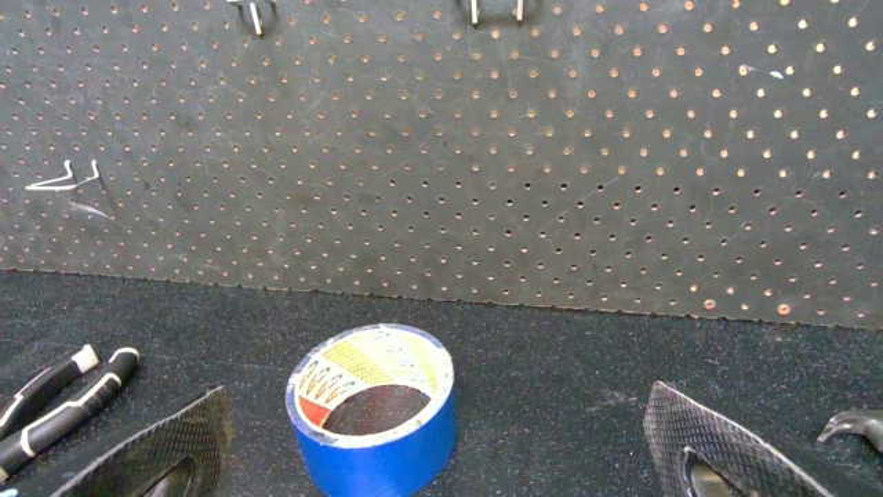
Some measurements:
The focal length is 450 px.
[request] To reach the tape roll at (369, 392), how far do I go left or right, up or down, forward or back? Answer in millimeters.
[reply] left by 50mm, down by 152mm, forward by 148mm
[request] How distant is the pegboard at (602, 156) from the gripper fingertips? Answer in millimeters.
[reply] approximately 260mm
